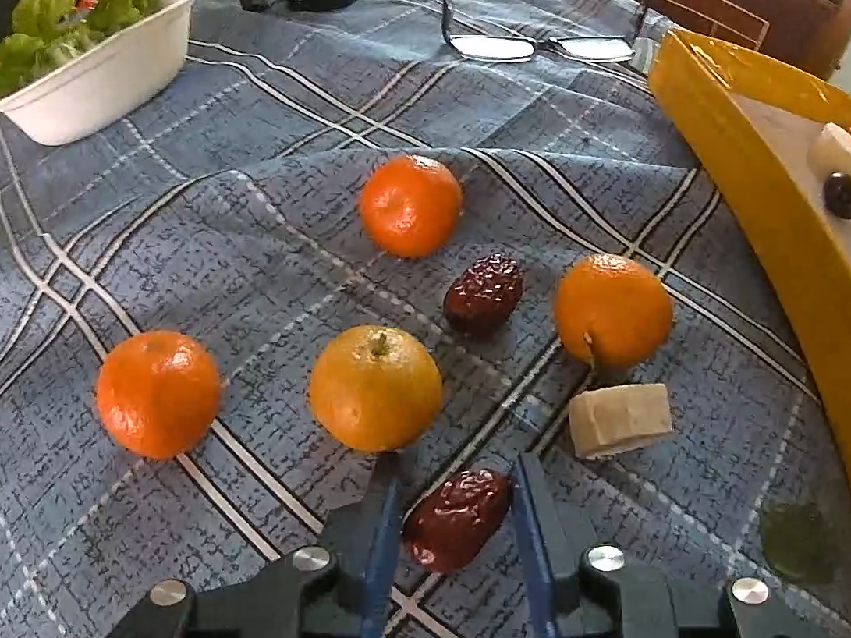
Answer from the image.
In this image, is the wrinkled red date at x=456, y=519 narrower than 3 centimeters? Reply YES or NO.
YES

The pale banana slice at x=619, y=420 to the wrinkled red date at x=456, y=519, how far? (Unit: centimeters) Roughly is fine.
roughly 5 centimeters

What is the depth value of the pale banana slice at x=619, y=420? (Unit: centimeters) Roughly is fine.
12 centimeters.

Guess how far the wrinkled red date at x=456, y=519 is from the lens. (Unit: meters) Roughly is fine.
I'd estimate 0.11 meters.

